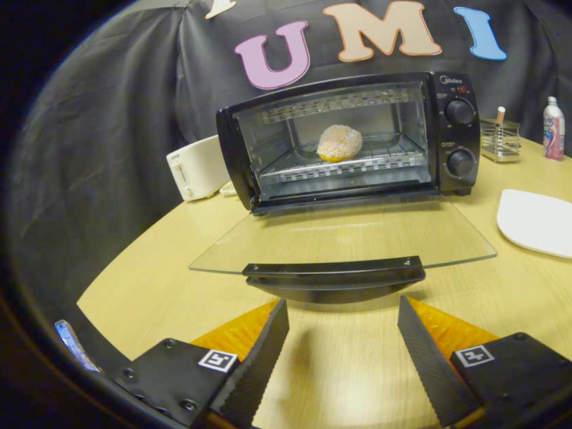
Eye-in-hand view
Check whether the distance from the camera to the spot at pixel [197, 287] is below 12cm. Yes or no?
No.

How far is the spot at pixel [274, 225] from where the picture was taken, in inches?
About 13.4in from the camera.

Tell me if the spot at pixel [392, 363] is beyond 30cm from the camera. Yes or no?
No.

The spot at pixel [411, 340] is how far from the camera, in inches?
3.7in, roughly.

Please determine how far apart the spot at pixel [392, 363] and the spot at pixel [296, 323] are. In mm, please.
approx 87mm

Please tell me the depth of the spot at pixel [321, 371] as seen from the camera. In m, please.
The spot at pixel [321, 371] sits about 0.123m away.

